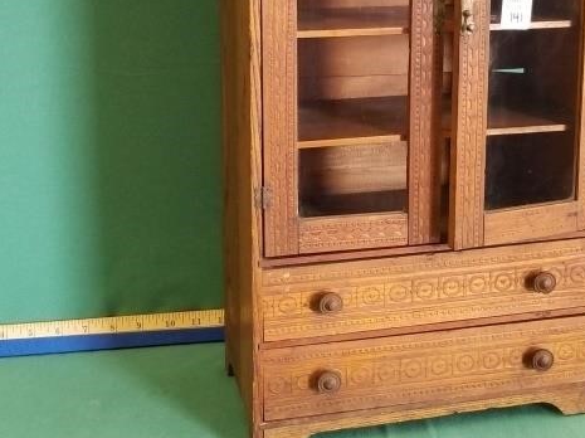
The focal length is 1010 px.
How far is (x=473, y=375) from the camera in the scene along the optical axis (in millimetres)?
1660

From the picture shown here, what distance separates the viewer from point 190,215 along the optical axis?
1.90 m

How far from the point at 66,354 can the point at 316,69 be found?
30.4 inches

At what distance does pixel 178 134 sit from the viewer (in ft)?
6.07

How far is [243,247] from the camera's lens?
5.39ft

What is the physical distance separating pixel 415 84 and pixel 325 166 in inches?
7.4

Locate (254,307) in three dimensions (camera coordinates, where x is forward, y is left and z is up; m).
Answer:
(1.55, 0.06, -0.13)

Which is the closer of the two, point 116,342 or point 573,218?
point 573,218

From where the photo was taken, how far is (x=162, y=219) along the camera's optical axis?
1901 millimetres

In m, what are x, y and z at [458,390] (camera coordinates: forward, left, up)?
(1.66, -0.27, -0.28)

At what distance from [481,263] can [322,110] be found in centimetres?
36

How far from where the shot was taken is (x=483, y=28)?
1492 mm

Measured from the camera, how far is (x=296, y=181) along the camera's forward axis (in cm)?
153

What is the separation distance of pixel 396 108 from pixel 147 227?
0.58m

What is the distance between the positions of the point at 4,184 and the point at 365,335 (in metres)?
0.71

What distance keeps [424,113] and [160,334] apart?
708mm

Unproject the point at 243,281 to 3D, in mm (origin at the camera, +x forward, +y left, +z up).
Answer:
(1658, 78, -99)

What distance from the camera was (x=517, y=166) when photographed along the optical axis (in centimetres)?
161

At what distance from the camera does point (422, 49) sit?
4.96 feet
